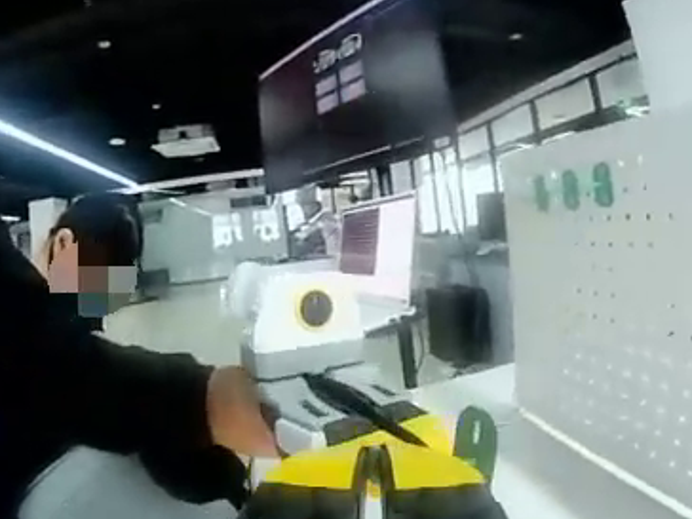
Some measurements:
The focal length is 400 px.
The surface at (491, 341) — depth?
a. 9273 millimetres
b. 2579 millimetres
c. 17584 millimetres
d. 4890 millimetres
b
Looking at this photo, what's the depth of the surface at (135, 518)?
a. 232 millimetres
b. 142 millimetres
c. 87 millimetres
a
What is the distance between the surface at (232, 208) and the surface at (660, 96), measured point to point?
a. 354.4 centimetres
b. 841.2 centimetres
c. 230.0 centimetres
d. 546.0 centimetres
d
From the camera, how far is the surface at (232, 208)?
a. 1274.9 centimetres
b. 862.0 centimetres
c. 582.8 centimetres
c
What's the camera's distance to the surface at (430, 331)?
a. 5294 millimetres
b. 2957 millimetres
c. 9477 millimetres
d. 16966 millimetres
b
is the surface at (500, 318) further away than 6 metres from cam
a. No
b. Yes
a
